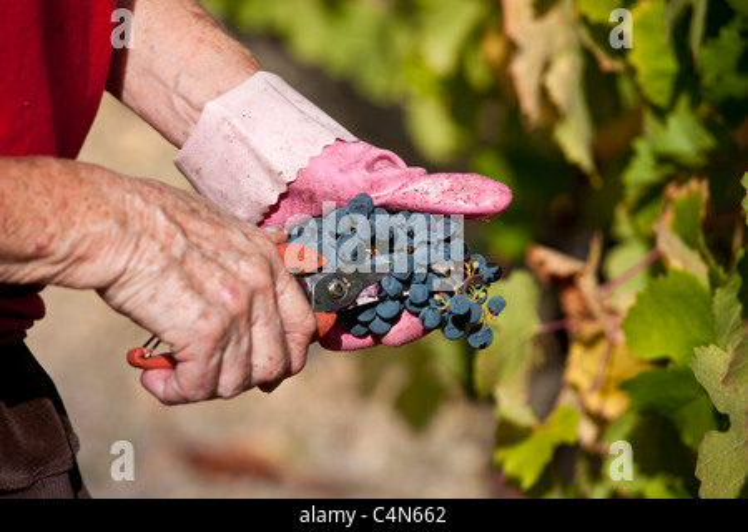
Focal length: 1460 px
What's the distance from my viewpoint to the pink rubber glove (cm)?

109.9

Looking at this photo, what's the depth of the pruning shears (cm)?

102.0

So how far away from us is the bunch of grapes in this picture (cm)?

102.4

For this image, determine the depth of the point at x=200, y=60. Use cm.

114.3

